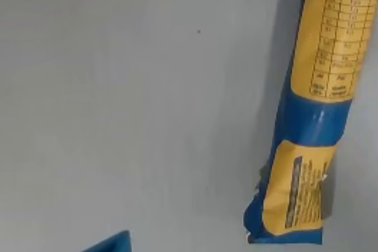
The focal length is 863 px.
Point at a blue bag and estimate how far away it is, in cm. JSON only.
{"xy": [324, 82], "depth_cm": 38.3}
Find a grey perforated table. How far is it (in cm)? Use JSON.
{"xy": [52, 75], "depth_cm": 41.3}
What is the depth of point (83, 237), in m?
0.45
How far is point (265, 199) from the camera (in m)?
0.42
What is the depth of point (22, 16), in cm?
40.1
